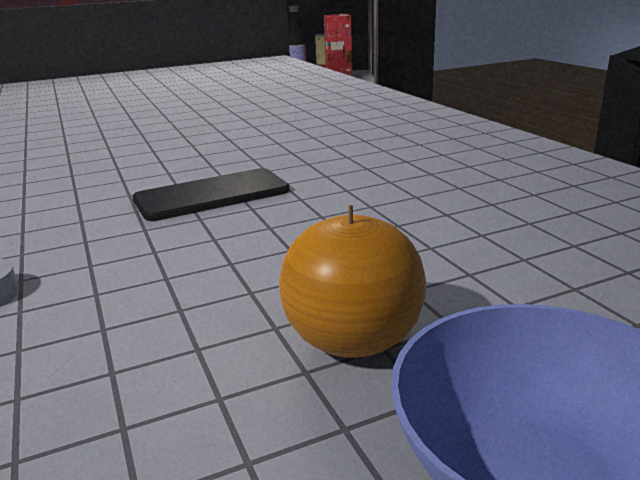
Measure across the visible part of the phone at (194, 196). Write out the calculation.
Physical span: about 14.5 cm
Edges: (138, 207), (282, 179)
Apparent span = sqrt((282 - 138)^2 + (207 - 179)^2) = 147 px
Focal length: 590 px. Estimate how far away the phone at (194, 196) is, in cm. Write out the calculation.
Depth = focal length * physical span / apparent span = 590 * 14.5 / 147 = 58.2 cm
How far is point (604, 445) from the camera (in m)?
0.266
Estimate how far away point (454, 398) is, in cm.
28.4
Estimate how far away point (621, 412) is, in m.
0.272
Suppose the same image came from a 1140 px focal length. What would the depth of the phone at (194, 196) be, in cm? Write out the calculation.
Depth = focal length * physical span / apparent span = 1140 * 14.5 / 147 = 112.4 cm
